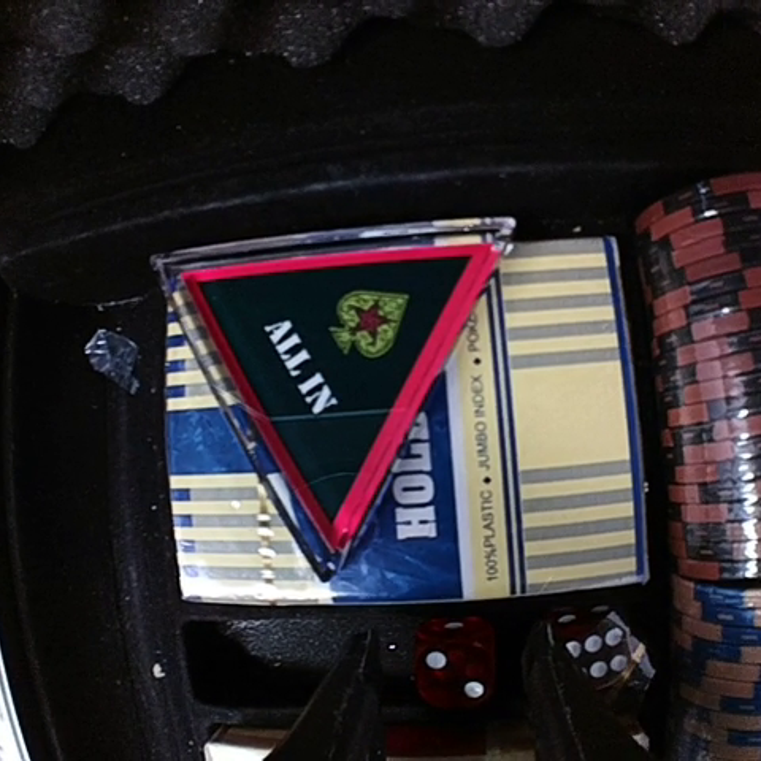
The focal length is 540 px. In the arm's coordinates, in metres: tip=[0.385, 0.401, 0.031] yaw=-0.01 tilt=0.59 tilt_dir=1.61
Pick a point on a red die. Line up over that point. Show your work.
Red die: at (455, 649)
Spot straight below the gripper: (453, 655)
Gap right in the picture ~ 0.000 m
Gap up in the picture ~ 0.002 m
Picture right, in the arm's axes = (cos(yaw), sin(yaw)) = (cos(-0.01), sin(-0.01)) = (1.000, -0.010)
Picture up, in the arm's axes = (-sin(yaw), cos(yaw)) = (0.010, 1.000)
Move = gap right * picture right + gap up * picture up = 0.000 * (1.000, -0.010) + 0.002 * (0.010, 1.000) = (0.000, 0.002) m
Target = tip + move = (0.385, 0.401) + (0.000, 0.002) = (0.385, 0.403) m
Length of the move = sqrt(0.000**2 + 0.002**2) = 0.002 m
Lined up before the move (within 0.02 m)? 0.002 < 0.02, so yes
